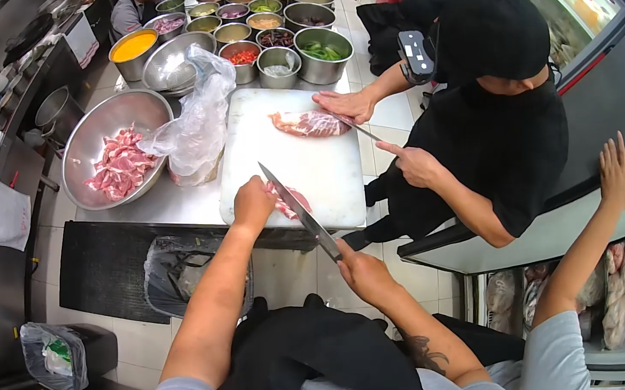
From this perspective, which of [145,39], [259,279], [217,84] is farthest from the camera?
[259,279]

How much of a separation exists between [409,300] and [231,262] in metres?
0.308

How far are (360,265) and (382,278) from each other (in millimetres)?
47

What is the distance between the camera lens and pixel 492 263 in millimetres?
1413

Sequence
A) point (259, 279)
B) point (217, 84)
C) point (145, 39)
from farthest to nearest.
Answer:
point (259, 279)
point (145, 39)
point (217, 84)

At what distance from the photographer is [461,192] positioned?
19.78 inches

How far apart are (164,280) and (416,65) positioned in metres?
1.045

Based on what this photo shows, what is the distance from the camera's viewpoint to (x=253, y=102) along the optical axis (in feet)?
2.268

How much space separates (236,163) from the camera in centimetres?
61.9

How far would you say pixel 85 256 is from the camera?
3.636 feet

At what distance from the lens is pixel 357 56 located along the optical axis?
7.131 ft

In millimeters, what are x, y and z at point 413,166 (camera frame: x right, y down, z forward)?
(229, -69, 563)

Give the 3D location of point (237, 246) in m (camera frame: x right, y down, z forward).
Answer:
(-0.126, 0.086, 0.424)

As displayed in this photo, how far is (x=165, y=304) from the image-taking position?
814mm

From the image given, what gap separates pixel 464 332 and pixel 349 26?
8.832ft

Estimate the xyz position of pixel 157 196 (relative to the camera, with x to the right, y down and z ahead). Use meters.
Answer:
(-0.387, -0.004, 0.581)

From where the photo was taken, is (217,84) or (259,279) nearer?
(217,84)

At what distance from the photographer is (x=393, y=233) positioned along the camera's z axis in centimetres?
121.8

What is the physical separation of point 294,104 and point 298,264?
92.7cm

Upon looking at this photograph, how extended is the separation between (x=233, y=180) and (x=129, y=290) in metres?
1.097

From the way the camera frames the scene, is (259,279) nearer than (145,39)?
No

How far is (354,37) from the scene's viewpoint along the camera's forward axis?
7.407 ft
